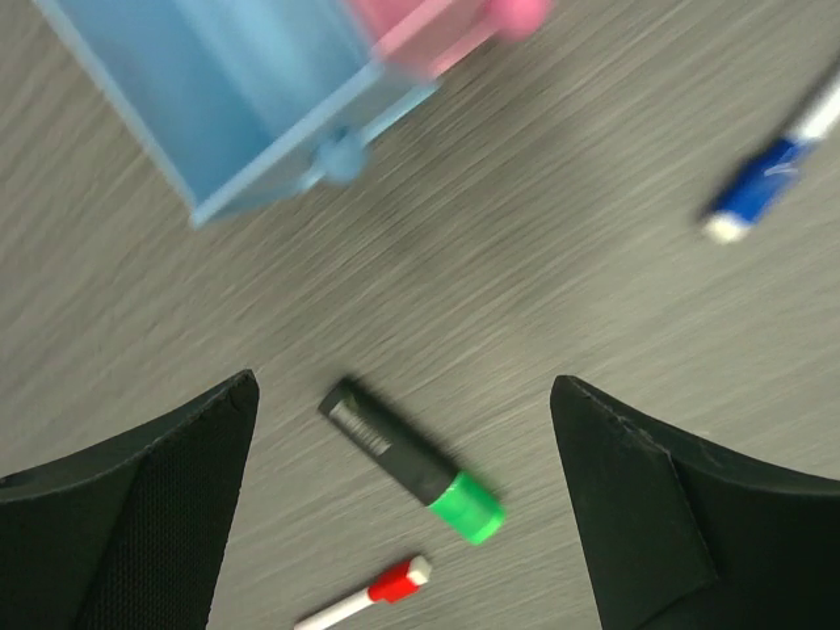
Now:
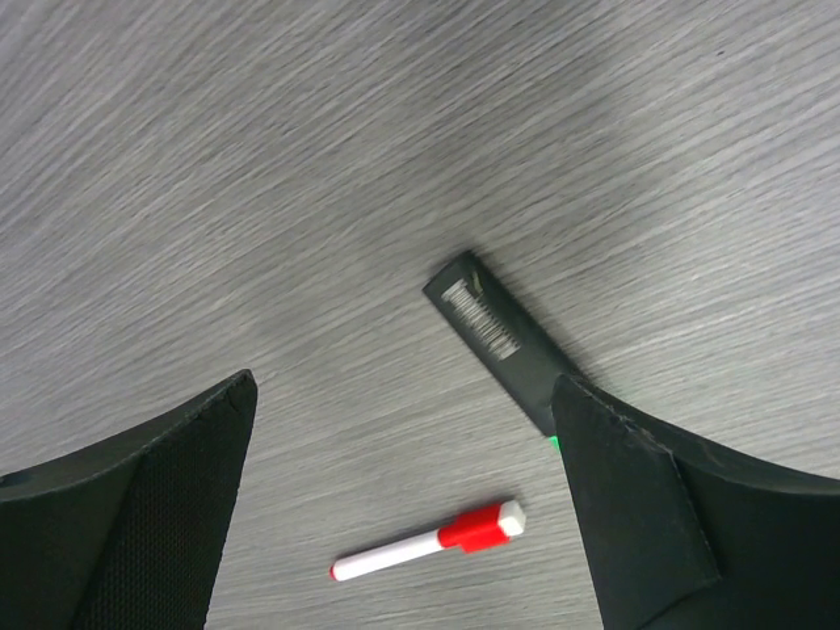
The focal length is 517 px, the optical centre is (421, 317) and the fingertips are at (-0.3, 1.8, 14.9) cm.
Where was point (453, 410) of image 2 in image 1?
[360, 492]
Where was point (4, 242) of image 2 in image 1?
out of view
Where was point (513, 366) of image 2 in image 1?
[392, 457]
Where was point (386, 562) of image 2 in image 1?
[333, 619]
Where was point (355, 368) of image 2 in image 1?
[283, 468]
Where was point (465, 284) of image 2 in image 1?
[345, 403]
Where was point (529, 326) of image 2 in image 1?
[395, 428]
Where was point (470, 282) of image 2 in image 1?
[348, 402]
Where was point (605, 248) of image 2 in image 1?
[440, 366]
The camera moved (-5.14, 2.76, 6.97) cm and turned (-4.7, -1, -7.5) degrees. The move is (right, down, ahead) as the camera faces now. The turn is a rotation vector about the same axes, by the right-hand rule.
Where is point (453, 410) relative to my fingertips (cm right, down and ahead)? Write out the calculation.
Same point in image 1: (360, 492)
Lens distortion: small
Corrected for the turn = (360, 492) rotated by (4.7, 1, 7.5) degrees = (351, 437)
Parallax in x = 351 - 453 = -102 px
Pixels from centre = 351 - 421 = -70 px
Depth = (focal length * move right - pixels from centre * move ahead) / parallax = (517 * (-5.14) - (-70) * 6.97) / (-102) = (-2657.38 - (-487.9)) / (-102) = -2169.48 / (-102) = 21.3 cm
Right of the camera = (x - centre x) * depth / focal length = (453 - 421) * 21.3 / 517 = 1.3 cm
Down from the camera = (y - centre y) * depth / focal length = (410 - 317) * 21.3 / 517 = 3.8 cm
From the fingertips = (right, down, depth) - fingertips = (1.3, 3.8, 21.3) - (-0.3, 1.8, 14.9) = (1.6, 2.0, 6.4) cm
Would closing now pinch that exact spot? no
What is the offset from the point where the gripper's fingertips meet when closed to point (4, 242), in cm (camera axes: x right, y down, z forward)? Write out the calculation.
Same point in image 1: out of view, so can't triangulate
Estimated depth ≈ 24.6 cm
Right of the camera ≈ -20.1 cm
Down from the camera ≈ -3.7 cm
From the fingertips = (right, down, depth) - fingertips = (-20.1, -3.7, 24.6) - (-0.3, 1.8, 14.9) = (-19.8, -5.5, 9.7) cm
Would closing now pinch that exact spot? no
